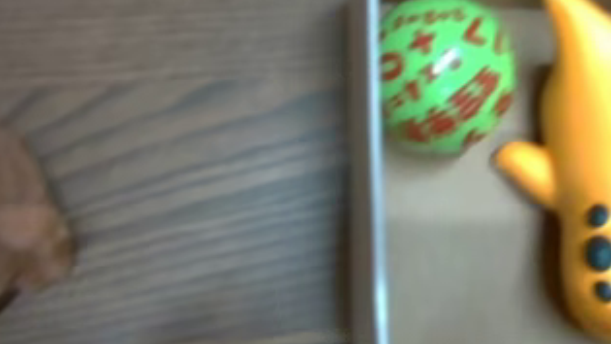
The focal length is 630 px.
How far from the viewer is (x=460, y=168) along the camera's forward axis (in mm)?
291

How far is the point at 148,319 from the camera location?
280 mm

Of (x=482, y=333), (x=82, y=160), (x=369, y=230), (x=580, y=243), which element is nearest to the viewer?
(x=369, y=230)

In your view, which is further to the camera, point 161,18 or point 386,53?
point 161,18

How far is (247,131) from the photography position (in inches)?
11.72

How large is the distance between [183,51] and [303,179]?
0.083 metres

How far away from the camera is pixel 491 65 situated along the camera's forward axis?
0.777ft

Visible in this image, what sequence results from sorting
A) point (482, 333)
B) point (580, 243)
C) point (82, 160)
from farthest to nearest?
1. point (82, 160)
2. point (482, 333)
3. point (580, 243)

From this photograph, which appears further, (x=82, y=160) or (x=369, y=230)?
(x=82, y=160)

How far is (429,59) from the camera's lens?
0.769ft

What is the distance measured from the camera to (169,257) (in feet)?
0.937

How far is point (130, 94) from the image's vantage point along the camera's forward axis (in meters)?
0.302

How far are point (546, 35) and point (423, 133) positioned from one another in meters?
0.108

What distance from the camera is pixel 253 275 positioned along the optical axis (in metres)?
0.283

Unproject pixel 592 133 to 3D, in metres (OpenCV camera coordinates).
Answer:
(0.117, -0.016, 0.242)

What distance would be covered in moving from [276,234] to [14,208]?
103 millimetres

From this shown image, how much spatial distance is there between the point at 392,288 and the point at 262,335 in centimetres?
6.0

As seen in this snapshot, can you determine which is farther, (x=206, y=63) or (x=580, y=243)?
(x=206, y=63)

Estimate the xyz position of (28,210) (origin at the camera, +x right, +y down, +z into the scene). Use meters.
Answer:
(-0.095, 0.014, 0.235)

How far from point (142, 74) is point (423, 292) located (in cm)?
16.3

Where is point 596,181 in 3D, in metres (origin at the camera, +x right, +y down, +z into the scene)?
(0.116, 0.004, 0.237)

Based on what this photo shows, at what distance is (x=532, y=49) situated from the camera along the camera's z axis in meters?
0.303

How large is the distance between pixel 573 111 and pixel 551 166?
2.7 cm
